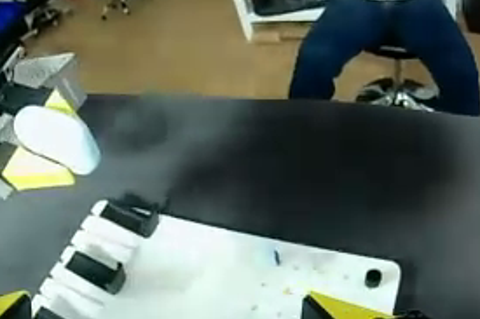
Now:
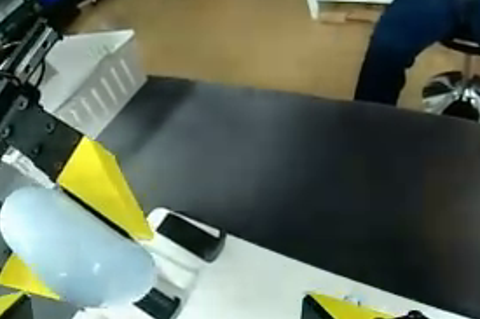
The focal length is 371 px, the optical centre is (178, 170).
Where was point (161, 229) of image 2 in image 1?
[103, 216]
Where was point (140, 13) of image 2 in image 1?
[80, 41]
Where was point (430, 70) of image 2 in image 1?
[361, 79]
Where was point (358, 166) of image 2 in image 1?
[274, 149]
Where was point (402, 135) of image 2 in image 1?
[312, 120]
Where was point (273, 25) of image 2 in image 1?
[208, 48]
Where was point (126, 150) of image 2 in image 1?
hidden
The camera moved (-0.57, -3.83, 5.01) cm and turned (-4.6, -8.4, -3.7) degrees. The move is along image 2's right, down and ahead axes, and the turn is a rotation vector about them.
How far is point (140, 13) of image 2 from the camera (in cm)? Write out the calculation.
Same point in image 1: (80, 41)
Lens distortion: too large to triangulate
Depth by eye: about 292.3 cm
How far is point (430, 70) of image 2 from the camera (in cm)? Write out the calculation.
Same point in image 1: (361, 79)
Lens distortion: too large to triangulate
Depth by eye: about 130.3 cm
